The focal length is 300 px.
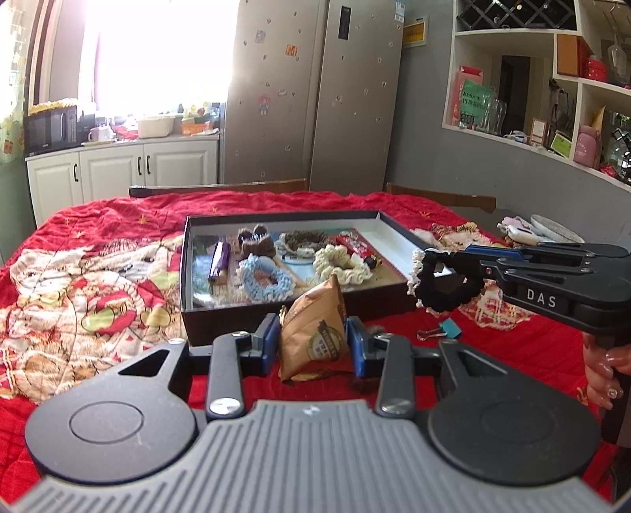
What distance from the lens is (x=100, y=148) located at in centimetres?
133.0

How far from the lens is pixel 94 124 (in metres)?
1.44

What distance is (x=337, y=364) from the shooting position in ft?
0.42

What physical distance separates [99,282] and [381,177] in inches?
62.04

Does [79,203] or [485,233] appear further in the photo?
[79,203]

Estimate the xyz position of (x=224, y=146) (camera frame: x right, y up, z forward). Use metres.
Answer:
(-0.418, 0.495, 1.295)

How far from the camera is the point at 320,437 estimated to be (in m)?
0.05

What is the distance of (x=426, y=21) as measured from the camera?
3.855 feet

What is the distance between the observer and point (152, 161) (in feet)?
4.91

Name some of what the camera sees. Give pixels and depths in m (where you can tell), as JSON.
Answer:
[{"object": "brown snack packet", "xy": [316, 336], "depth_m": 0.128}, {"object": "dark shallow box", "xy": [275, 307]}, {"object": "blue binder clip", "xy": [450, 330], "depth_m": 0.281}]

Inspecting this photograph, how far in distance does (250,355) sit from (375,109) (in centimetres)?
161.9

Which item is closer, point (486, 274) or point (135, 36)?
point (486, 274)

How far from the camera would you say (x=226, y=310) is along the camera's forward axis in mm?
230

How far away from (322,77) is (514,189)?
1.03 m

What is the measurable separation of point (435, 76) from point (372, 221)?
1.26 metres

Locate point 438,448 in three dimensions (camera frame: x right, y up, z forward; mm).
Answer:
(25, -39, 44)

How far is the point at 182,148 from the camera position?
1535 mm
